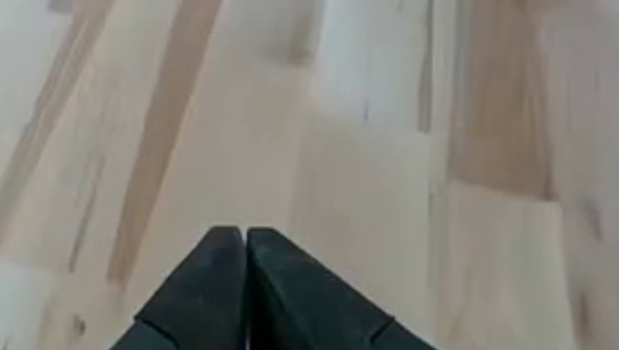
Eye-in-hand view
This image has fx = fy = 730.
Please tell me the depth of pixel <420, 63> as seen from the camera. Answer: 302 millimetres
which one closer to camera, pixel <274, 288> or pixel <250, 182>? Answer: pixel <274, 288>
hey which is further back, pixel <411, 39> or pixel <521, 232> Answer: pixel <411, 39>
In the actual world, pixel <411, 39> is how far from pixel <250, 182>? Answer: 105 millimetres
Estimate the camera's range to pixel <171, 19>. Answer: 296 millimetres
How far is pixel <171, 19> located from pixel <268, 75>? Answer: 50 millimetres
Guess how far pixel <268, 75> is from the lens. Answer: 285 millimetres
